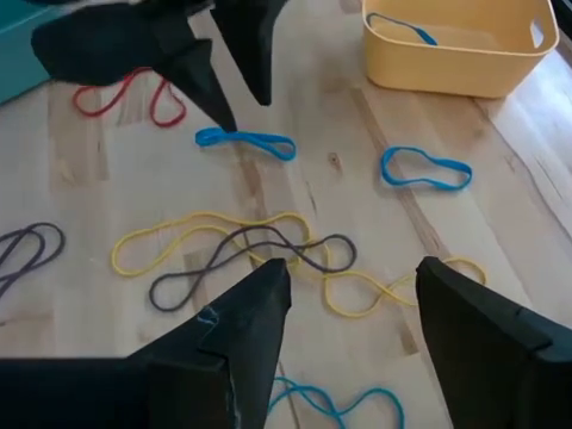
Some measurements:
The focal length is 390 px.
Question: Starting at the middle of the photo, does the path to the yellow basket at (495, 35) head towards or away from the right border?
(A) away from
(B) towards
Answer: (B)

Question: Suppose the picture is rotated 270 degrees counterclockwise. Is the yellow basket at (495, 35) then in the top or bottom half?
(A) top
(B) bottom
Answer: (B)

